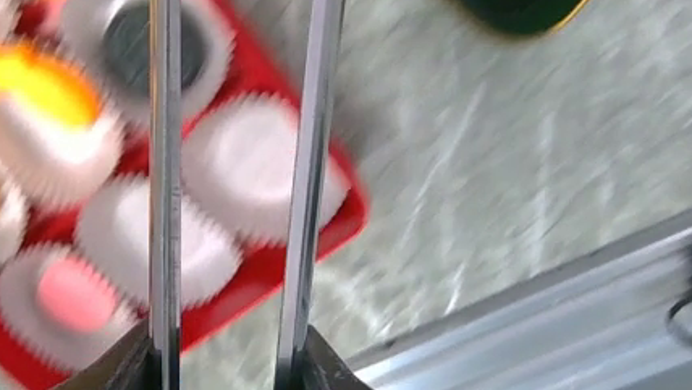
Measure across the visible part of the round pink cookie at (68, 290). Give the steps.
Actual size ≈ 4.8 cm
Edge pixels: (45, 267), (104, 326)
Size in pixels = √((104 - 45)² + (326 - 267)²) = 83 px
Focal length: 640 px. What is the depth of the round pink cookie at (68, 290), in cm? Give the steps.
Depth = focal length × actual size / size in pixels = 640 × 4.8 / 83 = 37.0 cm
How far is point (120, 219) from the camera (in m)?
0.347
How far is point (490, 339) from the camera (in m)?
0.382
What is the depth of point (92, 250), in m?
0.331
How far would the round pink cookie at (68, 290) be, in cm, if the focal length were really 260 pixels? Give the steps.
Depth = focal length × actual size / size in pixels = 260 × 4.8 / 83 = 15.0 cm
